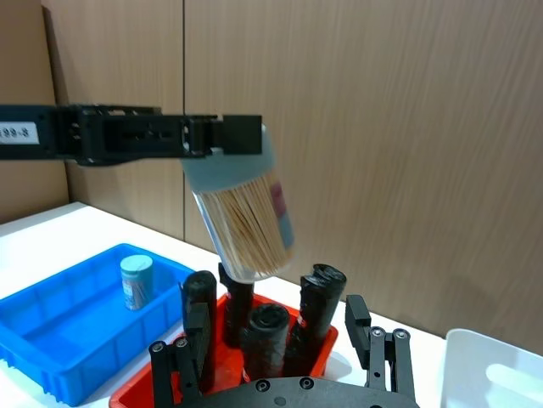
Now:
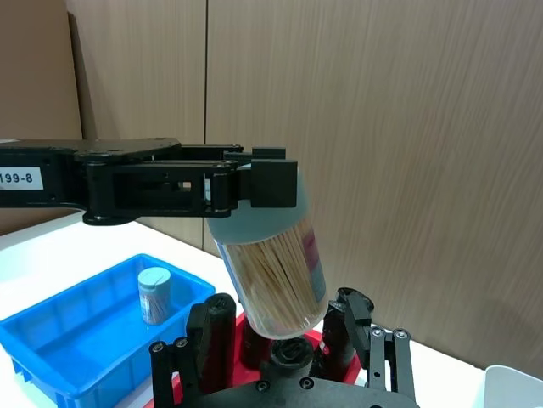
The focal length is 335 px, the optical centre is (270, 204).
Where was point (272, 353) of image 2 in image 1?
[251, 319]
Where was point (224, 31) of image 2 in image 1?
[201, 24]
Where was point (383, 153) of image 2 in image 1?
[354, 140]
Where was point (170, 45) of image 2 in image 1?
[148, 37]
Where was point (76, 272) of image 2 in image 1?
[57, 263]
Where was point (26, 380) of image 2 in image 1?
[10, 365]
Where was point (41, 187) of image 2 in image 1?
[36, 141]
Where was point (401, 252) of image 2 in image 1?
[374, 234]
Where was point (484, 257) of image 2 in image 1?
[448, 235]
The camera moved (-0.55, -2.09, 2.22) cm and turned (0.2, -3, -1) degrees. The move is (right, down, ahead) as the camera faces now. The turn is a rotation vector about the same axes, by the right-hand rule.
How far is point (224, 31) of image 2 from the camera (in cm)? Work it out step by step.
Same point in image 1: (201, 24)
Lens distortion: small
Corrected for the turn = (201, 24) rotated by (-0.2, 3, 1) degrees = (222, 26)
Shift in y = 26 - 31 = -5 px, too small to triangulate
Depth by eye ≈ 58.8 cm
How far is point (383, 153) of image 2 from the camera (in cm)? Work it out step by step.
Same point in image 1: (354, 140)
Lens distortion: small
Corrected for the turn = (354, 140) rotated by (-0.2, 3, 1) degrees = (374, 142)
Shift in y = 142 - 153 = -11 px
Pixels from centre = 142 - 204 = -62 px
Depth = (focal length · move down - pixels from centre · move ahead) / shift = (335 · (-2.09) - (-62) · 2.22) / (-11) = (-700.15 - (-137.64)) / (-11) = -562.51 / (-11) = 51.1 cm
